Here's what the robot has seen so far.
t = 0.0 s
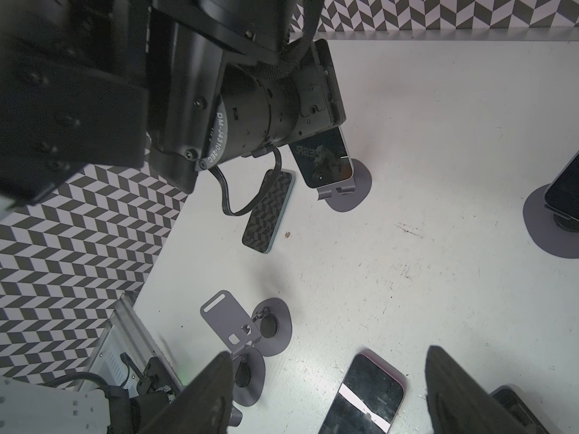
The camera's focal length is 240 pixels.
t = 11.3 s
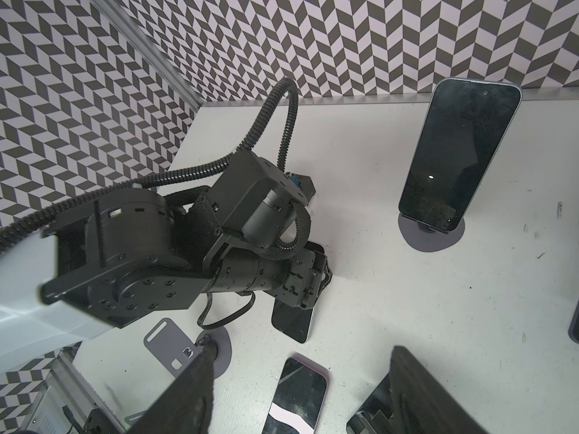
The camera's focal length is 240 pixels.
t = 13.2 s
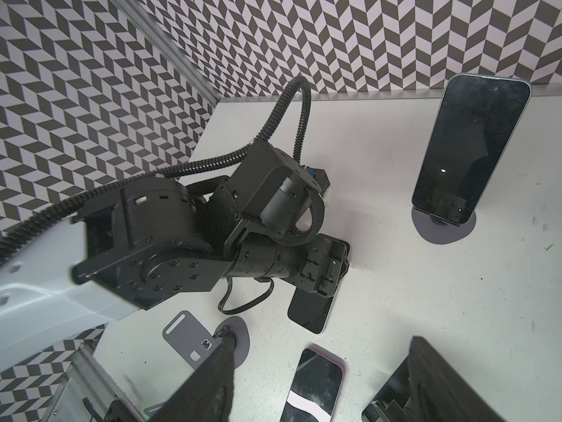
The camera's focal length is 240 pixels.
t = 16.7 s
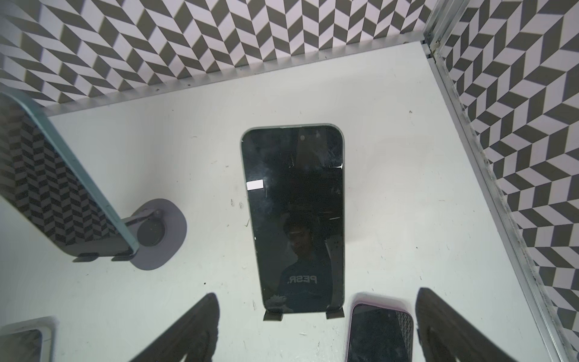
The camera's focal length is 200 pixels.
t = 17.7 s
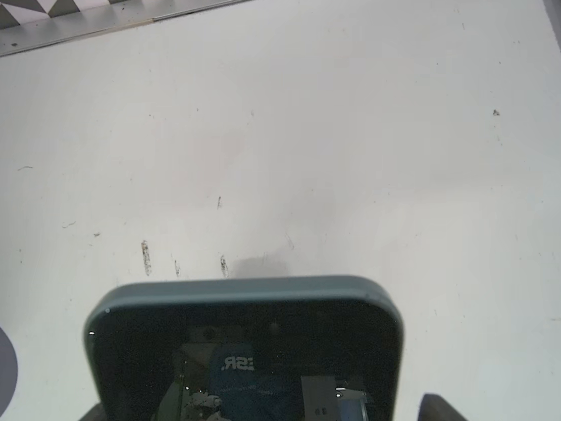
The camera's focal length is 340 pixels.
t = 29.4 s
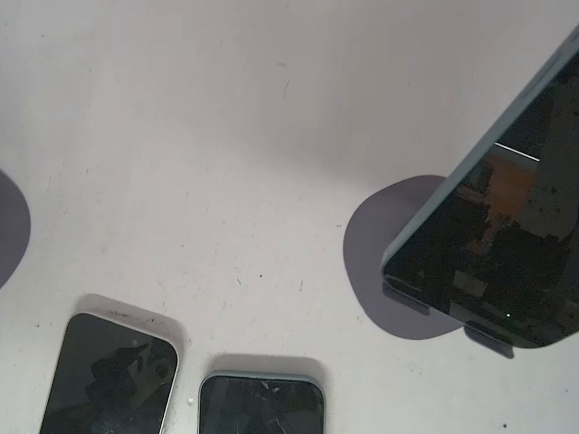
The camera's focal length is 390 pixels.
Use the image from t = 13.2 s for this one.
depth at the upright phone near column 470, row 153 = 23cm
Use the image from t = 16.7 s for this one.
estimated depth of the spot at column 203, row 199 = 28cm
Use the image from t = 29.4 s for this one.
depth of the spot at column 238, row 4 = 24cm
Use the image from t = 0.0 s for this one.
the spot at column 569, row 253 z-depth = 22cm
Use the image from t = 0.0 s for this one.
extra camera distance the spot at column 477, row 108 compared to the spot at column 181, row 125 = 18cm
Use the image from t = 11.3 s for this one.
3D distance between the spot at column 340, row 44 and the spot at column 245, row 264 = 42cm
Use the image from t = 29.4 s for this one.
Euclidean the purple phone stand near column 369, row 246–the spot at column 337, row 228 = 2cm
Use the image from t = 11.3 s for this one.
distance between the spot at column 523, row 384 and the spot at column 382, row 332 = 15cm
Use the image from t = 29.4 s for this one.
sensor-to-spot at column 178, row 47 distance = 24cm
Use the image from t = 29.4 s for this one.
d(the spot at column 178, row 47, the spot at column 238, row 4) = 4cm
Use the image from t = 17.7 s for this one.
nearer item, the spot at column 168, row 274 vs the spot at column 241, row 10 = the spot at column 168, row 274
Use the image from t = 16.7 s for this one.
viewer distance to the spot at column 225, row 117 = 31cm
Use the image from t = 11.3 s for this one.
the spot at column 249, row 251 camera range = 23cm
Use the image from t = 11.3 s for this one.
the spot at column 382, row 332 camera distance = 33cm
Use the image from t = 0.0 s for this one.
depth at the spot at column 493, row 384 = 22cm
